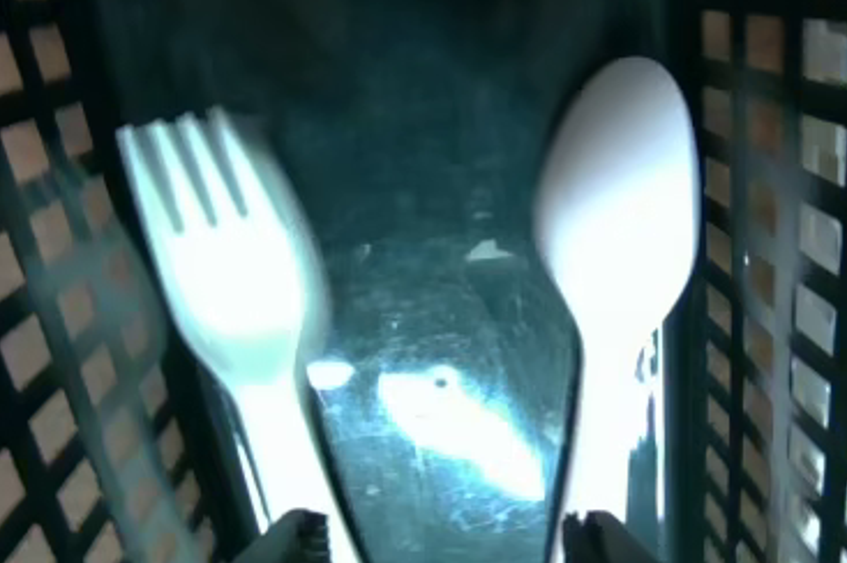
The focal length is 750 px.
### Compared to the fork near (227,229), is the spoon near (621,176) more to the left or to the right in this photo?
right

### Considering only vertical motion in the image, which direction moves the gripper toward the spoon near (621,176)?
up

